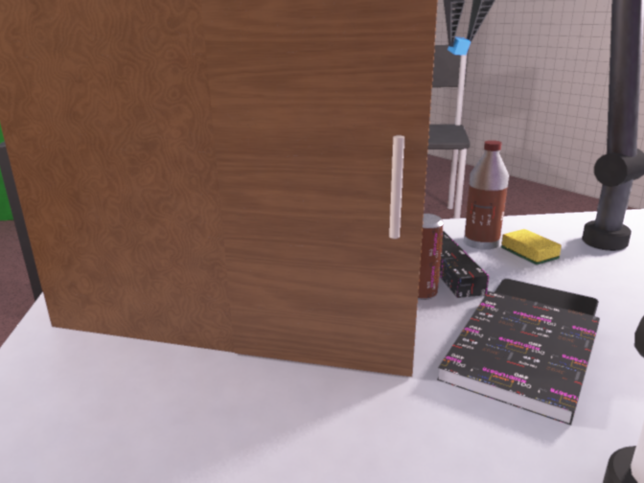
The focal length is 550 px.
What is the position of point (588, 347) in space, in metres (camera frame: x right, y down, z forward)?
(0.353, 0.141, 0.754)

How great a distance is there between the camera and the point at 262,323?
0.739m

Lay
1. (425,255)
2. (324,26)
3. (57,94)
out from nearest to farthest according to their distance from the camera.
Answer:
1. (324,26)
2. (57,94)
3. (425,255)

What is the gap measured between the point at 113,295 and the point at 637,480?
66.6cm

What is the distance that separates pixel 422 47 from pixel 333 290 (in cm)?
30.4

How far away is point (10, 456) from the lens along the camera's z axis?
59.4 centimetres

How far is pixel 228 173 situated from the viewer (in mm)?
658

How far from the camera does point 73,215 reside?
0.741m

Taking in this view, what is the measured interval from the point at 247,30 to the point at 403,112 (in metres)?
0.190

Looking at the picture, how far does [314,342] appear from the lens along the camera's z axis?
733mm

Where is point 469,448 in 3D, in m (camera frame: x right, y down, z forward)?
(0.161, 0.228, 0.616)

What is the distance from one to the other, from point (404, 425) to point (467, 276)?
13.09 inches

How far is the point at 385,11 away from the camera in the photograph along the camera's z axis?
1.810ft

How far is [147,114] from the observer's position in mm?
655

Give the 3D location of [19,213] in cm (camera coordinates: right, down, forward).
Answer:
(-107.2, -10.0, 186.2)

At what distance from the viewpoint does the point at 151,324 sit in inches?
31.08

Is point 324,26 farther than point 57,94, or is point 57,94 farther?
point 57,94

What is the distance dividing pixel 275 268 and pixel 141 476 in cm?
28.5

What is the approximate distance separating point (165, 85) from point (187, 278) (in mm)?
258

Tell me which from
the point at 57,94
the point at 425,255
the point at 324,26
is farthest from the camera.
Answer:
the point at 425,255

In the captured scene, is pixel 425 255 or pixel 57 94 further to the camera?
pixel 425 255

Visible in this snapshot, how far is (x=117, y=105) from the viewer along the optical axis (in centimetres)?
65.9
